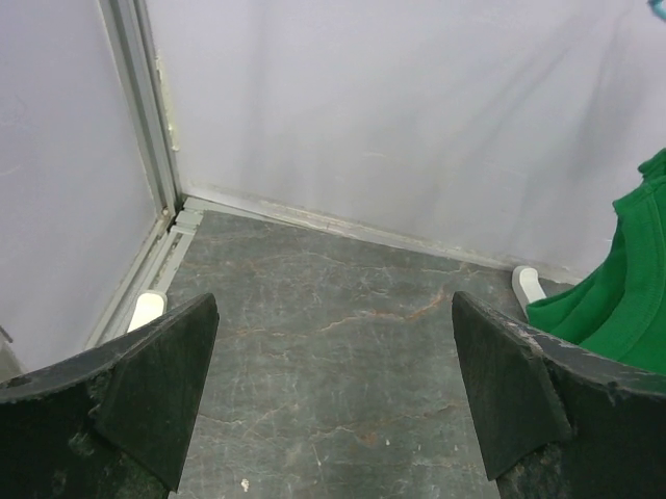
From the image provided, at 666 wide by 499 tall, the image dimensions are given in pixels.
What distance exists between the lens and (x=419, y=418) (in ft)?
1.42

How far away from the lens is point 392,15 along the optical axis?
375mm

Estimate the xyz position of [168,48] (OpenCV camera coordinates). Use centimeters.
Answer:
(-18.9, -22.1, 44.4)

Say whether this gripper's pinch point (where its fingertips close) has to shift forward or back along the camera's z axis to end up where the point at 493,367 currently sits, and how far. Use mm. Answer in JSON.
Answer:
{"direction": "back", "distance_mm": 40}

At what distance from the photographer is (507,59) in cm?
38.3

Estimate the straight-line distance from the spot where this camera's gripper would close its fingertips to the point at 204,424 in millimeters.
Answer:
323

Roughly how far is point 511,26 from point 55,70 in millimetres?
406

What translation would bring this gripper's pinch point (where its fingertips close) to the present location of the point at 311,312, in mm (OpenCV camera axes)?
(-31, 59, 349)

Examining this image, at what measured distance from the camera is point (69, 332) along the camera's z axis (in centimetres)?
44.2

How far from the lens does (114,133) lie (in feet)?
1.50

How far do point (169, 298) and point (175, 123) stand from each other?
22.3 centimetres

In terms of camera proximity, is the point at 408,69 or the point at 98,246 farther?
the point at 98,246

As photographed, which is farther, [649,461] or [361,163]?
[361,163]

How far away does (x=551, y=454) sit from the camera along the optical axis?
0.265ft

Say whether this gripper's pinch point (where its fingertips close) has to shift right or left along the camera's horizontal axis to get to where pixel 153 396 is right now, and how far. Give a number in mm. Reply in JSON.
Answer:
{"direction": "left", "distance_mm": 43}

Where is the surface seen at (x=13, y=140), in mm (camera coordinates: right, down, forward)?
(-261, -87, 322)

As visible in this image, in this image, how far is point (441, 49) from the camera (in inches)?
15.27

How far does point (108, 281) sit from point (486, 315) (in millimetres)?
508

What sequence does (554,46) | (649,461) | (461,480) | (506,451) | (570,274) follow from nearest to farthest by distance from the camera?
1. (649,461)
2. (506,451)
3. (554,46)
4. (461,480)
5. (570,274)

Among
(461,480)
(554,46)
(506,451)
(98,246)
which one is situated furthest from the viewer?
(98,246)

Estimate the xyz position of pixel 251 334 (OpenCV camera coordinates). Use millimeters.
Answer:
(-102, 99, 468)

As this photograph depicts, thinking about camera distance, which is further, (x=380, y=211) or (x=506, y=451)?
(x=380, y=211)

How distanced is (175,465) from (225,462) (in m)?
0.31

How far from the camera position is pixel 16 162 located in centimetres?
32.9

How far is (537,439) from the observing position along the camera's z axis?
86 mm

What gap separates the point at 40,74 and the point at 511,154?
461 millimetres

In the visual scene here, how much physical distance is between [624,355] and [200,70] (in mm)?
486
